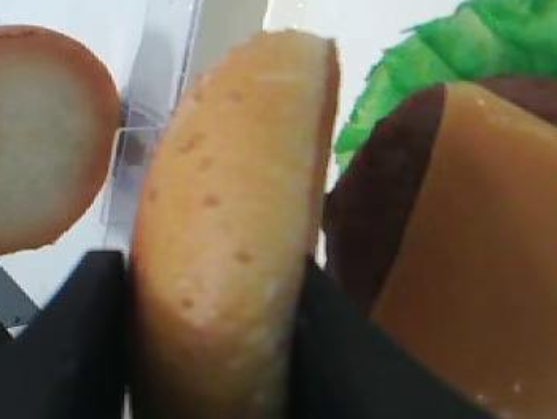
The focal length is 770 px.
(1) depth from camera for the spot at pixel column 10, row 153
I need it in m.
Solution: 0.293 metres or so.
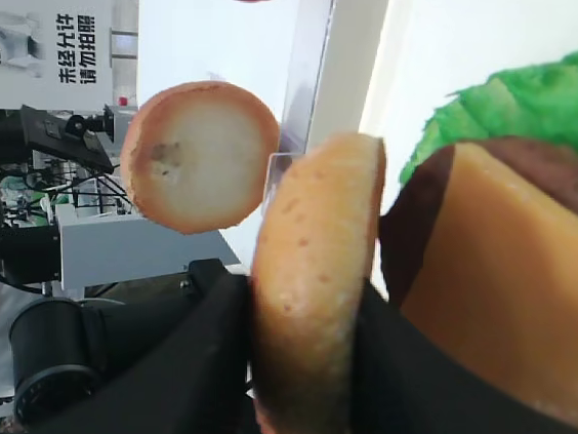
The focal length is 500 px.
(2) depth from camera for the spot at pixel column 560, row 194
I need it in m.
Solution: 0.114 metres or so.
